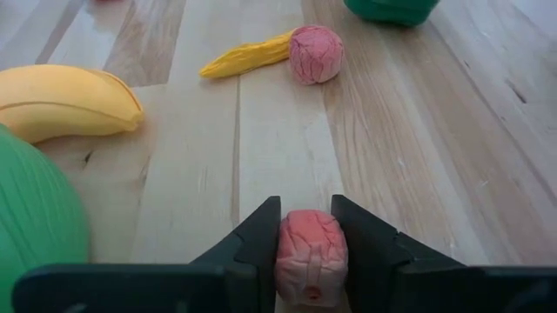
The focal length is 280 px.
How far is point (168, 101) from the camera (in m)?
0.158
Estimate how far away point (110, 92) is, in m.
0.133
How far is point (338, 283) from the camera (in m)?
0.083
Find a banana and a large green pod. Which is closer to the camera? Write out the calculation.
Banana: at (63, 100), depth ≈ 12.7 cm
Large green pod: at (43, 221), depth ≈ 9.1 cm
Depths: 9.1 < 12.7
Answer: large green pod
